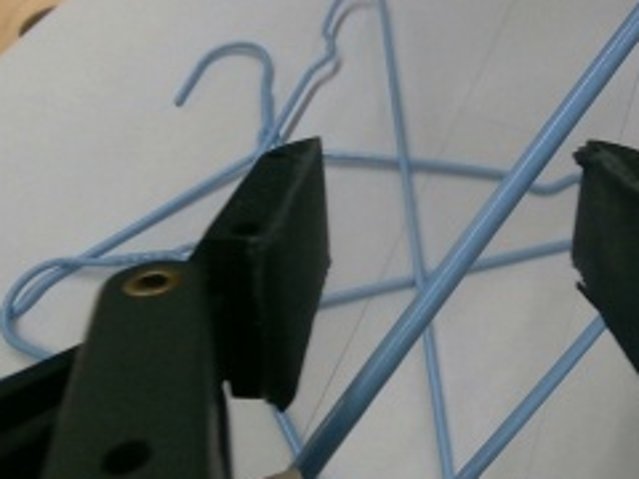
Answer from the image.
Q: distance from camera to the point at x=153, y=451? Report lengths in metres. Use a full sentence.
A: The point at x=153, y=451 lies at roughly 0.056 metres from the camera.
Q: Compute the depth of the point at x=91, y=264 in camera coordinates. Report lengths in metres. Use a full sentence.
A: Measured from the camera, the point at x=91, y=264 is 0.311 metres away.
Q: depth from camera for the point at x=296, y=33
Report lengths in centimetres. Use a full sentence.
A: The point at x=296, y=33 is at a depth of 38.9 centimetres.
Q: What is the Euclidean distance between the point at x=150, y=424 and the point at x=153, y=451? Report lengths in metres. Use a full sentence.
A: The vector from the point at x=150, y=424 to the point at x=153, y=451 has a length of 0.003 metres.
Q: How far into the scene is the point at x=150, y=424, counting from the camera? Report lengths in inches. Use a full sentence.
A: Relative to the camera, the point at x=150, y=424 sits at a depth of 2.3 inches.
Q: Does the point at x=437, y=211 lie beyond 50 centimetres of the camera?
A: nope
